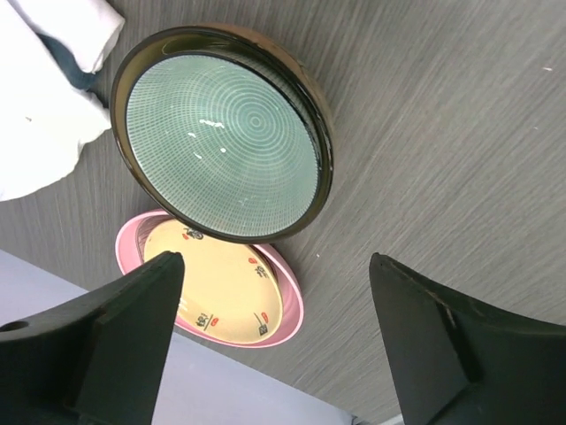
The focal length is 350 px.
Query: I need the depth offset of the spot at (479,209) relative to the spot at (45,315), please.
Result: Approx. 159 mm
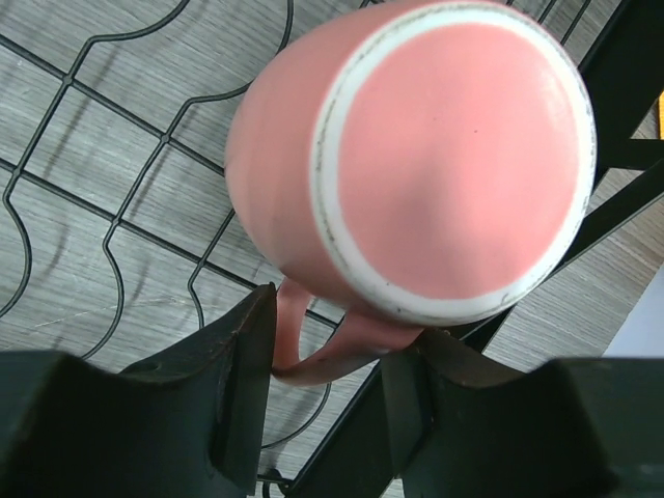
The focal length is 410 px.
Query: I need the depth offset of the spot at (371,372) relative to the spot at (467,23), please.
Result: Approx. 144 mm
